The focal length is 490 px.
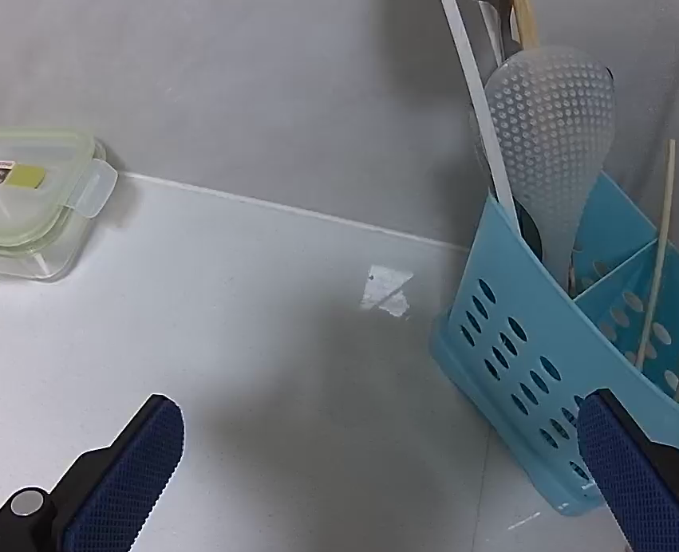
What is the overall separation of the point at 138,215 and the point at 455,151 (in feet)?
0.811

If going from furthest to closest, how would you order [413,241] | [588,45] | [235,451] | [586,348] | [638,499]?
[413,241] > [235,451] > [588,45] > [586,348] > [638,499]

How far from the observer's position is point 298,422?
27.8 centimetres

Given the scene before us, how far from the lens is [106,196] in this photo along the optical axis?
0.316 meters

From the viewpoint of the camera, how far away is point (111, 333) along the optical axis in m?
0.304

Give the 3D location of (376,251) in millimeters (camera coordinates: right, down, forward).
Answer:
(27, -18, 361)

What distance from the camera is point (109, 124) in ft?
1.177

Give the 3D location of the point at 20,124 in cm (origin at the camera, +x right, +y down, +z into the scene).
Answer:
(-30.7, -14.1, 38.1)

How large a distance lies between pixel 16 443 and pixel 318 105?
0.293 metres

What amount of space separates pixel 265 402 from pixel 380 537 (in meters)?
0.103

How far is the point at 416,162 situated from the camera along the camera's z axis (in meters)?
0.319

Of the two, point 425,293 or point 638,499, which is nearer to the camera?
point 638,499

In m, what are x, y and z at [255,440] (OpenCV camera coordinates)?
(-0.049, 0.094, 0.269)

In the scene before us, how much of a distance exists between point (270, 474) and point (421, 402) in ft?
0.329

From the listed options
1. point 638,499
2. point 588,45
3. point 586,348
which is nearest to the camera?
point 638,499

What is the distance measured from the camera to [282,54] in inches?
11.00

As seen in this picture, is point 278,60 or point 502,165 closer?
point 502,165

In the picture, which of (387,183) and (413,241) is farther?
(413,241)

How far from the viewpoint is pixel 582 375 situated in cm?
19.1

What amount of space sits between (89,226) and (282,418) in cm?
22.5

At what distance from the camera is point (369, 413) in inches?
11.16

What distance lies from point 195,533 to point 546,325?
0.685ft

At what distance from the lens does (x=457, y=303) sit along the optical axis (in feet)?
0.890
